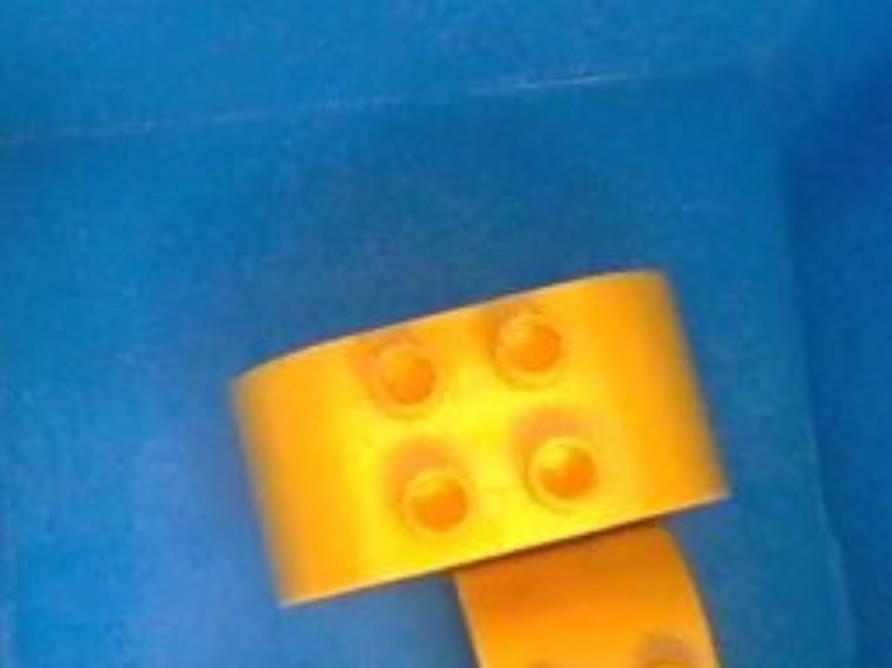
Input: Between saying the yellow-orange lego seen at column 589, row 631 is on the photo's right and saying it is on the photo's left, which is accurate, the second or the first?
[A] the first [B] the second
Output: A
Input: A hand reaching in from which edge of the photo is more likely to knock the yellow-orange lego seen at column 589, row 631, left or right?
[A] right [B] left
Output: A
